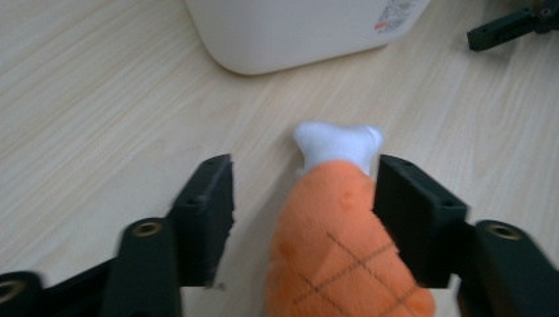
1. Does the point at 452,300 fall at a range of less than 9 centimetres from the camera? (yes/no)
no
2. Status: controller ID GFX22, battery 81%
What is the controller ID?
The controller ID is GFX22.
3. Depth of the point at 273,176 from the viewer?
18.2 centimetres
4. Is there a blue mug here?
No, there is no blue mug in view.
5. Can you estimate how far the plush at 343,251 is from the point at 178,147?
11.9 centimetres
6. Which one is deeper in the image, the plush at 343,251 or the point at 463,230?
the plush at 343,251
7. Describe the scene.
A soft orange toy with a white end and dark crossed lines lies on a pale wood-grain surface, between two black gripper fingers. Behind it is the lower part of a white container with a small printed label. Part of another black object shows at the upper right.
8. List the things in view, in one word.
Toy, container, gripper, table
